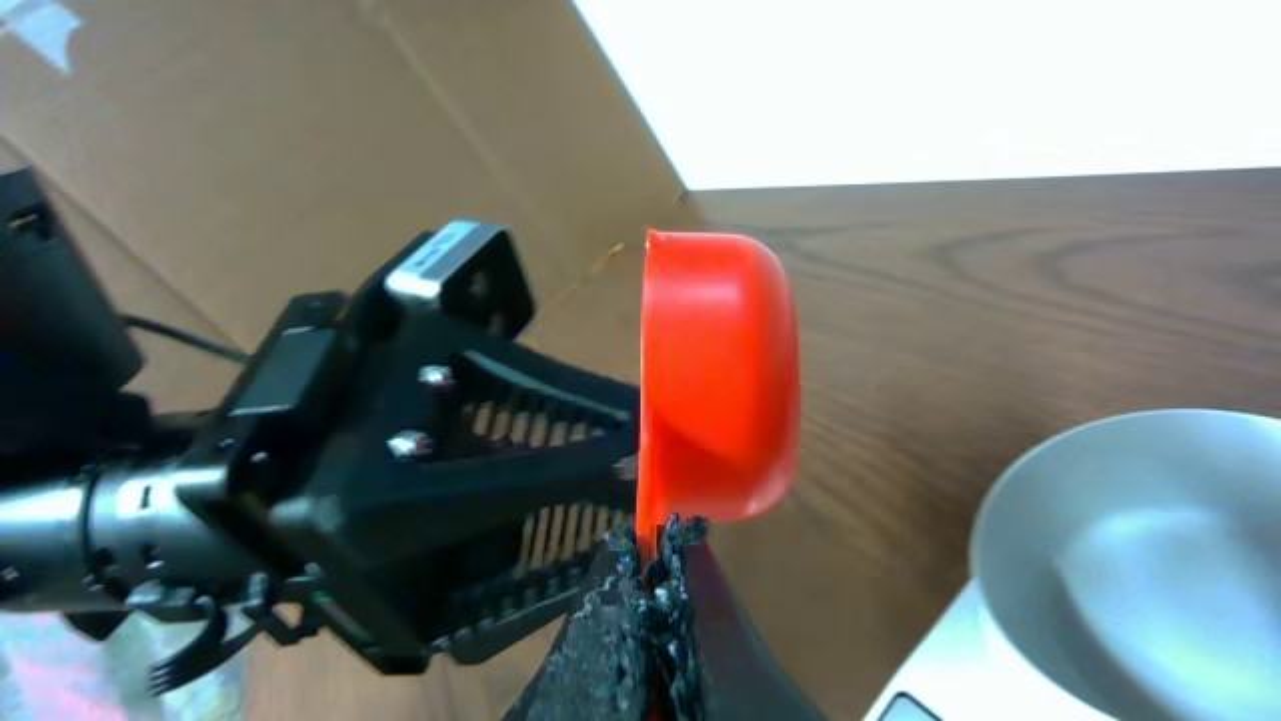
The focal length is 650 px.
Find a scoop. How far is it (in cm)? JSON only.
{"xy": [717, 307], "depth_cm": 11.0}
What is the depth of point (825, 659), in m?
0.329
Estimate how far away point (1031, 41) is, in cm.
46.1
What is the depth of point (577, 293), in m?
0.932
